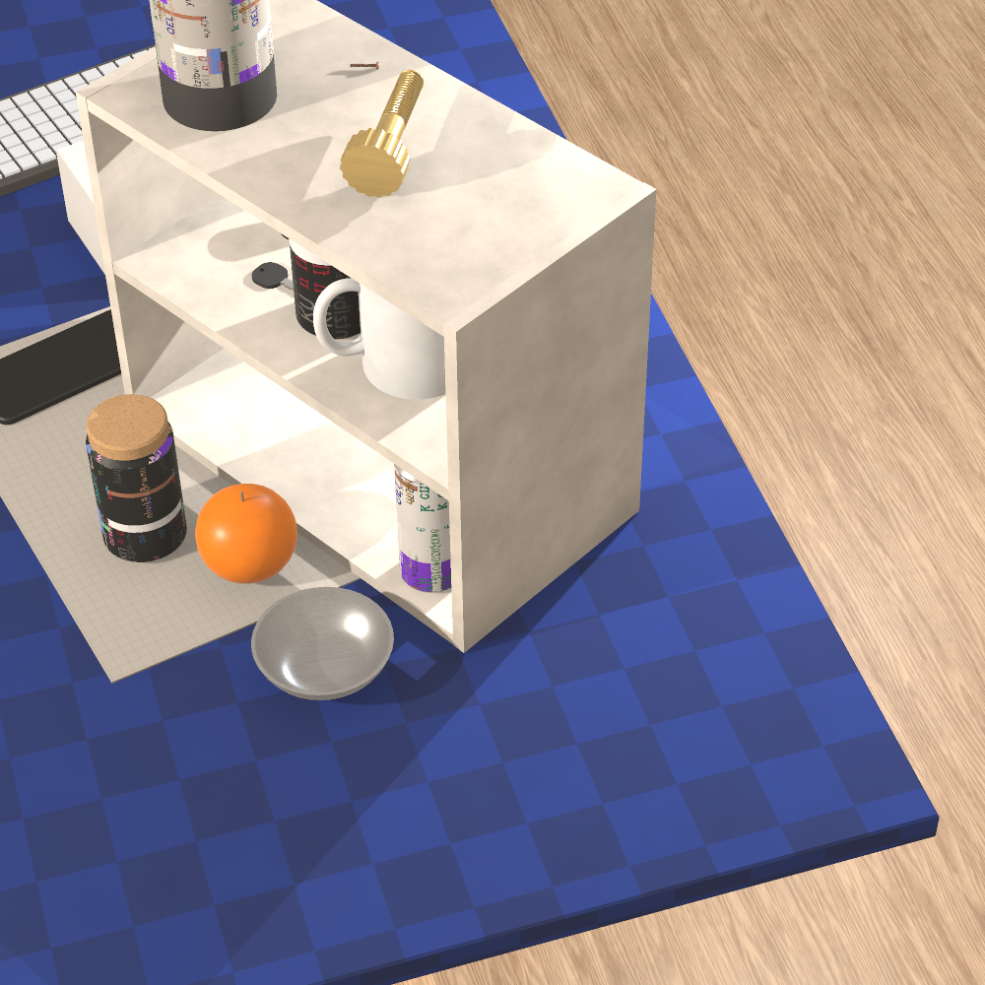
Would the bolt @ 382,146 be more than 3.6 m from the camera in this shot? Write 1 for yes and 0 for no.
0
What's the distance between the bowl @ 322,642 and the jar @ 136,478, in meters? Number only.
0.20
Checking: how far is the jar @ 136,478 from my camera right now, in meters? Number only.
1.88
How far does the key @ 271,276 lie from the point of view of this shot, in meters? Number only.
1.93
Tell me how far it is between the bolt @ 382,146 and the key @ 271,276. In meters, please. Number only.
0.25
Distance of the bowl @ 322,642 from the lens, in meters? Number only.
1.89
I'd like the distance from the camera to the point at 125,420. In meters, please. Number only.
1.88
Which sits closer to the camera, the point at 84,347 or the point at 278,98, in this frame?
point at 278,98
